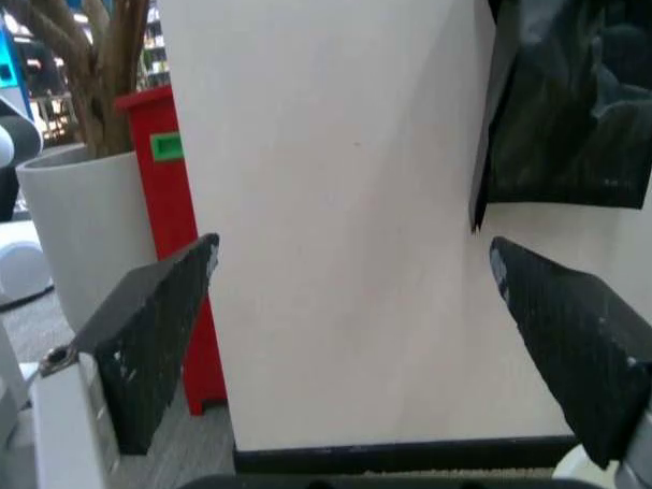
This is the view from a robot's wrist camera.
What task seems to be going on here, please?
The gripper may be approaching the crinkled black item at the upper right, though the exact task isn't clear.
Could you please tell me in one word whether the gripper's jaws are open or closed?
Open
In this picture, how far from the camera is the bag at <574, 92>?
about 36.2 cm
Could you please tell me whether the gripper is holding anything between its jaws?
No, nothing is held between the gripper's jaws.
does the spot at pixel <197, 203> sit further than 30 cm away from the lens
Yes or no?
yes
